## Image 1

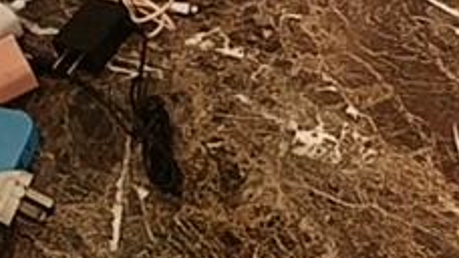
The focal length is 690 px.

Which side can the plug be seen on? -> Left.
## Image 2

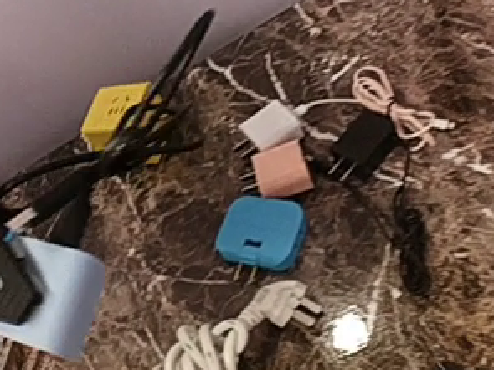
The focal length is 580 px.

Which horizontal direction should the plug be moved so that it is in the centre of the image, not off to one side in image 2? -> Left.
